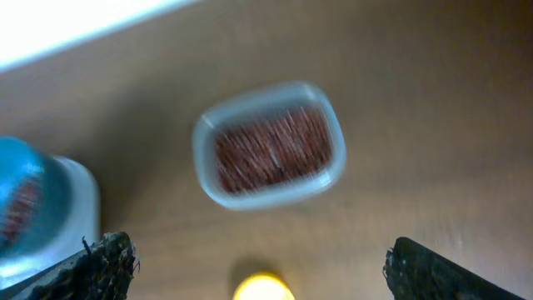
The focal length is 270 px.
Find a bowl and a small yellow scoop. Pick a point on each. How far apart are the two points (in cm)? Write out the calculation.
Bowl: pixel (261, 103), depth ≈ 32.3 cm
Small yellow scoop: pixel (261, 287), depth ≈ 31.3 cm
Gap across the image ≈ 21.4 cm
Depth gap = 32.3 - 31.3 = 1.0 cm
Straight-line distance = √(gap across the image² + depth gap²) = √(21.4² + 1.0²) = 21.4 cm
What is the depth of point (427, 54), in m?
0.343
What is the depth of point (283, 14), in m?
0.411
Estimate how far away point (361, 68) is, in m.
0.358
